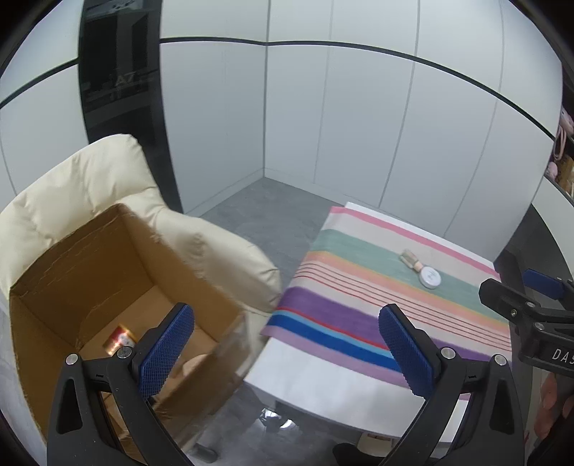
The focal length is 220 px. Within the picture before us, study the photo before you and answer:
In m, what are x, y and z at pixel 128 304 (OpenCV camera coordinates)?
(-0.334, 0.132, 0.370)

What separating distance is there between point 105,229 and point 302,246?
95.5 centimetres

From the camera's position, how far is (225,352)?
175 mm

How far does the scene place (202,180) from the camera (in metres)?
1.171

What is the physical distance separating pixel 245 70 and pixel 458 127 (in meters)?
1.213

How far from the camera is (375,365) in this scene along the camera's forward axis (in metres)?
0.294

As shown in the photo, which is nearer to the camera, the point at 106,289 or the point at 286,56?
the point at 106,289

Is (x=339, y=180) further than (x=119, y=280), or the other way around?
(x=339, y=180)

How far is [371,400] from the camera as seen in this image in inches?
9.93

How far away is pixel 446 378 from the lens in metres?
0.048

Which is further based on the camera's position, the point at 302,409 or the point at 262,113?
the point at 262,113

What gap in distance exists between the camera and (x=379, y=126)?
1.003 m

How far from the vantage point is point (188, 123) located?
0.904 meters

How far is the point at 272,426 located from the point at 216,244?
616 millimetres

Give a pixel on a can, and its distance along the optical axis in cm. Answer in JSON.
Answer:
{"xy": [120, 339], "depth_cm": 26.8}

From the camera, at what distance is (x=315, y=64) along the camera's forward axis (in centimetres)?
94.9

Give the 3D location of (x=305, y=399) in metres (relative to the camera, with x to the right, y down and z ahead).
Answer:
(0.028, 0.227, 0.258)

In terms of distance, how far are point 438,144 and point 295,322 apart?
1129 mm
